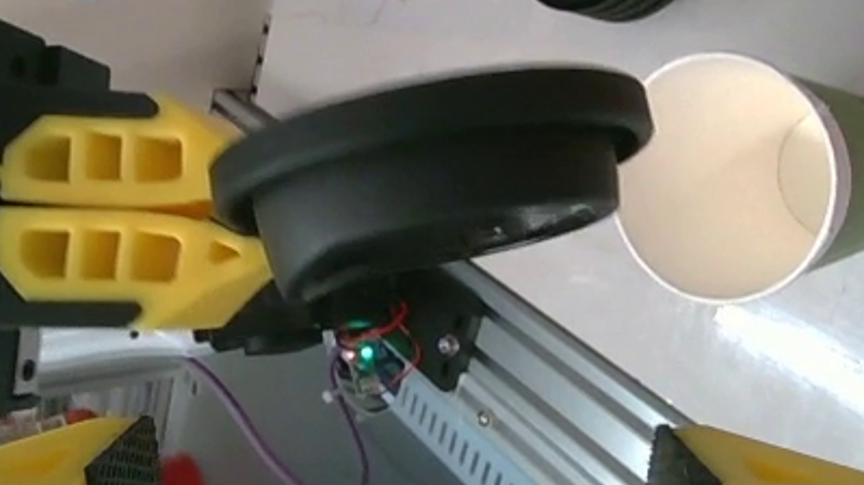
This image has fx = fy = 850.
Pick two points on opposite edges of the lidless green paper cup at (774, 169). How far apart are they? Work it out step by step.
Physical size ≈ 7.9 cm
Edges: (730, 302), (804, 80)
Apparent size = √((804 - 730)² + (302 - 80)²) = 234 px
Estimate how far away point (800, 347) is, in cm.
37.9
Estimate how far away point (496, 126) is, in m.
0.131
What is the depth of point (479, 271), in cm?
54.9
